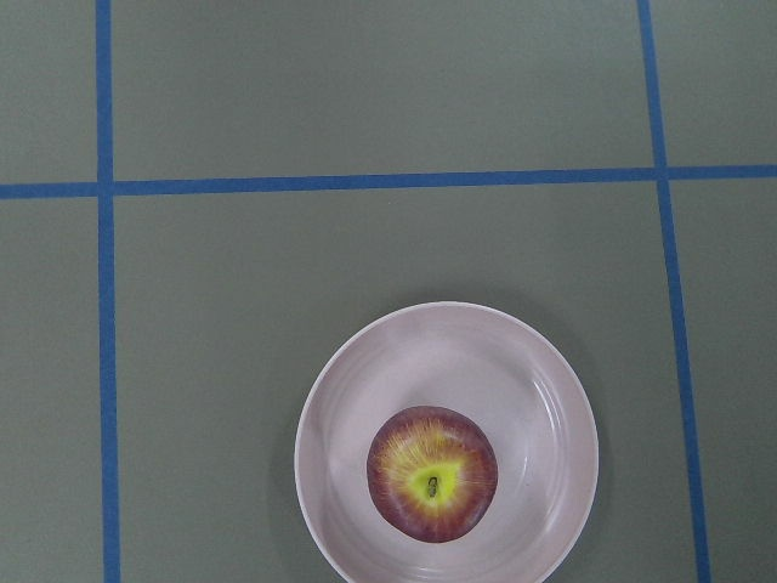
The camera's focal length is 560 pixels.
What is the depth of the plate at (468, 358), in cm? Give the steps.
Actual size ≈ 20.2 cm
Edge pixels: (296, 442), (596, 442)
Size in pixels = 596 - 296 = 300 px
Distance = focal length · actual size / size in pixels = 560 · 20.2 / 300 = 37.7 cm
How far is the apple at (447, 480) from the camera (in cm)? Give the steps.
Actual size ≈ 7.6 cm
Edge pixels: (371, 443), (490, 502)
Size in pixels = √((490 - 371)² + (502 - 443)²) = 133 px
Distance = focal length · actual size / size in pixels = 560 · 7.6 / 133 = 32.0 cm
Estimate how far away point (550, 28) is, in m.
0.434
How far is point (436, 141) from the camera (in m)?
0.416
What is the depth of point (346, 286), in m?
0.399
